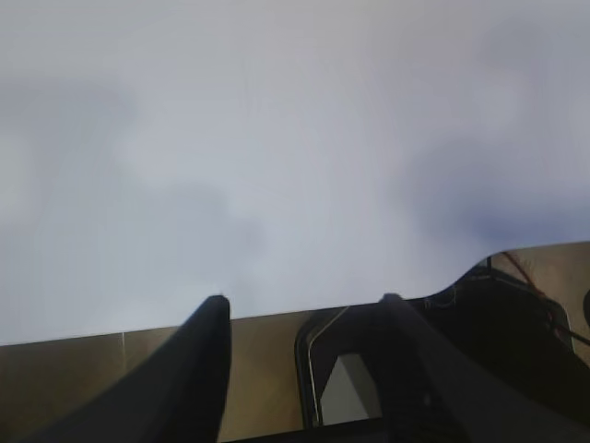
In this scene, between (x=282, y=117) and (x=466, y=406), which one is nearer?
(x=466, y=406)

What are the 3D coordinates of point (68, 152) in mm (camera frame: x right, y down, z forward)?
(-146, -35, 295)

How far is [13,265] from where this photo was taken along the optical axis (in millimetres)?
290

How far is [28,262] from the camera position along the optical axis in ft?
0.954

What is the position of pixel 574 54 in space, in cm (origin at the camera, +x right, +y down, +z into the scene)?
(18.9, -10.2, 30.9)

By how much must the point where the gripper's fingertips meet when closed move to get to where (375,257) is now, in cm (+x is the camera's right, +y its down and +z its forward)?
(5.1, 0.2, 17.8)

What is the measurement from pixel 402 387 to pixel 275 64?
0.813 ft

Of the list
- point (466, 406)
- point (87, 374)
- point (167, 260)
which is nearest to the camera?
point (466, 406)

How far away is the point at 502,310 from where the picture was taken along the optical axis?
12.88 inches

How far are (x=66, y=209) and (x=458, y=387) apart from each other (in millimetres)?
280

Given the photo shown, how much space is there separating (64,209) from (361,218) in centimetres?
19.3

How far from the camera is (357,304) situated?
0.297m

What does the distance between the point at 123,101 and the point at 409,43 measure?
19.3 cm

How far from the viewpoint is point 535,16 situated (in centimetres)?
30.9

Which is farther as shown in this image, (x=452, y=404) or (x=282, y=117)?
(x=282, y=117)

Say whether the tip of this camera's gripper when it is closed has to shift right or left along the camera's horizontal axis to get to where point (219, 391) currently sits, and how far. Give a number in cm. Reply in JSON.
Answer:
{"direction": "left", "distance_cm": 2.0}

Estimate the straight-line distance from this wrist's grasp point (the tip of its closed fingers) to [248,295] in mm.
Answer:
179

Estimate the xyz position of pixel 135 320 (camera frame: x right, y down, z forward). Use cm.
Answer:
(-10.2, 7.3, 29.1)

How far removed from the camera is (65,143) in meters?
0.296

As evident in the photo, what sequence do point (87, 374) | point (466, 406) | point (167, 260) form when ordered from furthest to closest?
point (87, 374) > point (167, 260) > point (466, 406)

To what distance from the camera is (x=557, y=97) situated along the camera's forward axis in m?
0.308

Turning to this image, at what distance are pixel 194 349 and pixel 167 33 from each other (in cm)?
26.3

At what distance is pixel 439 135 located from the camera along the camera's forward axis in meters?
0.304

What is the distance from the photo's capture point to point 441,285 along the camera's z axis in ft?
0.980

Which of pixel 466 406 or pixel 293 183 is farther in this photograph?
pixel 293 183

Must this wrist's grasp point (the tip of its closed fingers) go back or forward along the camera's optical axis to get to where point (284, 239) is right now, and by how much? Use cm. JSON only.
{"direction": "forward", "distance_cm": 17.7}

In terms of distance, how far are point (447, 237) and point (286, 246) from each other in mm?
107
